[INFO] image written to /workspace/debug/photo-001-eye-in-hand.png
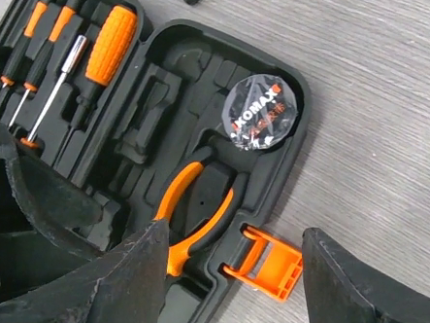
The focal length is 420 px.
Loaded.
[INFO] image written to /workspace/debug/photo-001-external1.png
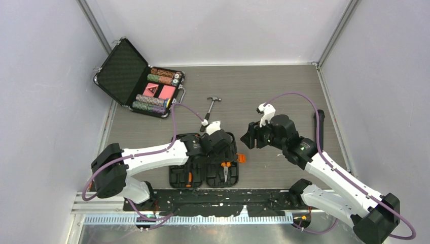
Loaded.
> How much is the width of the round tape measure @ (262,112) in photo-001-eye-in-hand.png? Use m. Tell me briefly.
Around 0.055m, I'd say.
